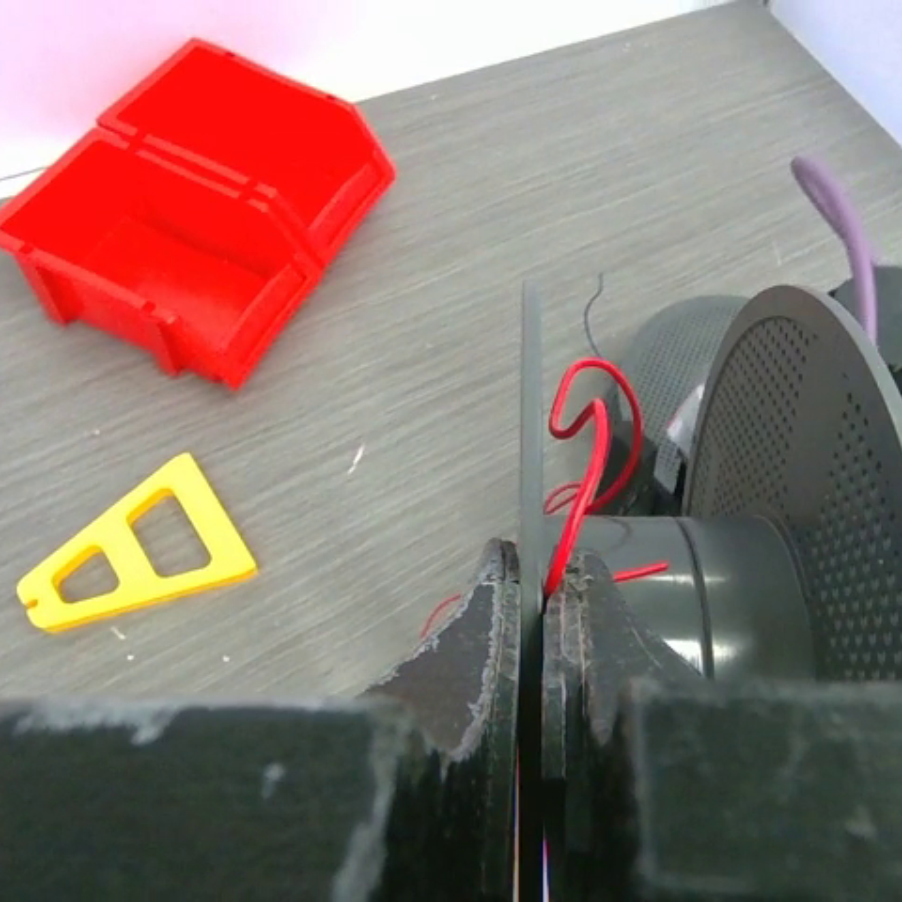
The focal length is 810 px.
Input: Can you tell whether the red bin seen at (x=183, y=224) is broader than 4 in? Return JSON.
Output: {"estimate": true}
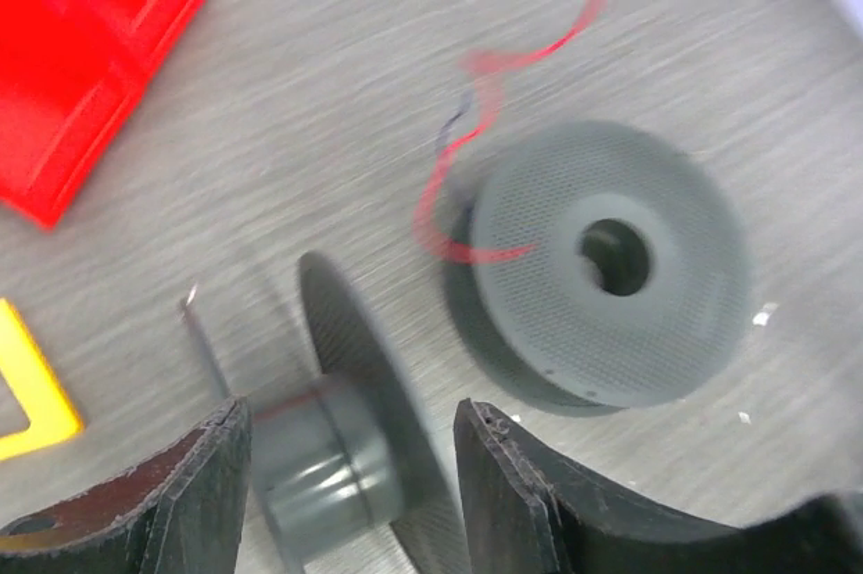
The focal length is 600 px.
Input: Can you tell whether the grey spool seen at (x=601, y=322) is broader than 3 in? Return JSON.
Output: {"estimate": true}
